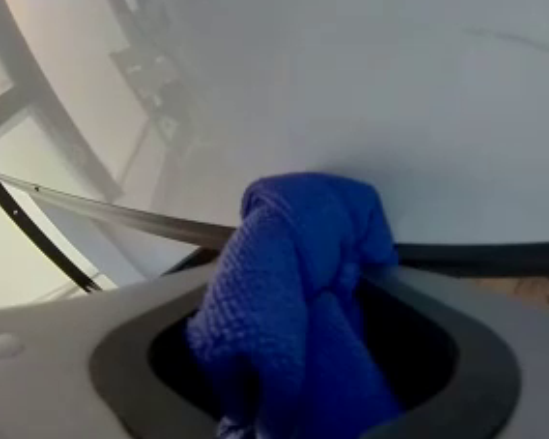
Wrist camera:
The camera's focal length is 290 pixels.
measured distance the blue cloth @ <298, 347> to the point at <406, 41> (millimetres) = 81
